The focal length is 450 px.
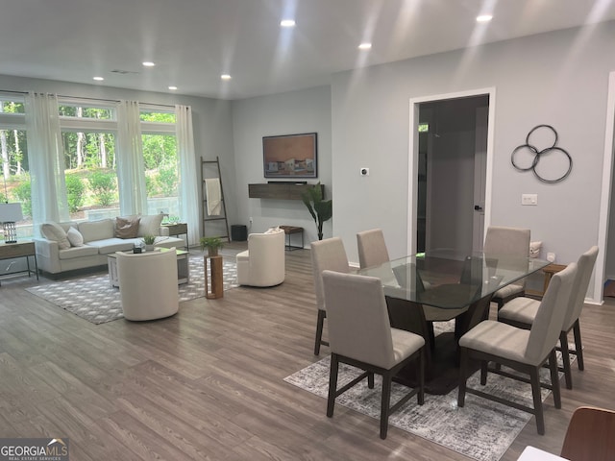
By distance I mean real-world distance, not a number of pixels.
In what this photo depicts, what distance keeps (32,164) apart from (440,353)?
629 cm

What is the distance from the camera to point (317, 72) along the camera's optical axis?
645cm

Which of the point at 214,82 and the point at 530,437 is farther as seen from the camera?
the point at 214,82

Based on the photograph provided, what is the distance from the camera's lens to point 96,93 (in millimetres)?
7199

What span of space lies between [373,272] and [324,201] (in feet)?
13.7

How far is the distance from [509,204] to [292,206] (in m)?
4.25

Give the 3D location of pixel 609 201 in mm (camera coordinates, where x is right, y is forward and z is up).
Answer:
(3073, 4527, 298)

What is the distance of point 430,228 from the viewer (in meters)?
7.20

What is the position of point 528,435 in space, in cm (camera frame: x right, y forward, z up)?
(121, 244, -112)

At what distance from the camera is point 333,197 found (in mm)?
6727

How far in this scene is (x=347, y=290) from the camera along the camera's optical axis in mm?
2422

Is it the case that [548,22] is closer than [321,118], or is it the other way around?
[548,22]

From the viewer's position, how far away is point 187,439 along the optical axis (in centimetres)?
249

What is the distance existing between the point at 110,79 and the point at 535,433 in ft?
22.6

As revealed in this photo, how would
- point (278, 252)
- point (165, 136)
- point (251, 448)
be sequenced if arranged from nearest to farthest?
point (251, 448) < point (278, 252) < point (165, 136)

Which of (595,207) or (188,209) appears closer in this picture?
(595,207)

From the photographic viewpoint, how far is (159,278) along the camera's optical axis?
14.4ft

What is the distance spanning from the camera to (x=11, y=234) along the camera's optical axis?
6.29 meters

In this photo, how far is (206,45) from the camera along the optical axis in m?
4.88

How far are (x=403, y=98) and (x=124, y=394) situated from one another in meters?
4.65

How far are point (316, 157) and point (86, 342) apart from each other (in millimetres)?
5021

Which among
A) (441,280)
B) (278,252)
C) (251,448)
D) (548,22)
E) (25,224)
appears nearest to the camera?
(251,448)

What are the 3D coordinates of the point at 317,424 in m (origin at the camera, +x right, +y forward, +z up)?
(0.06, 2.61, -1.13)
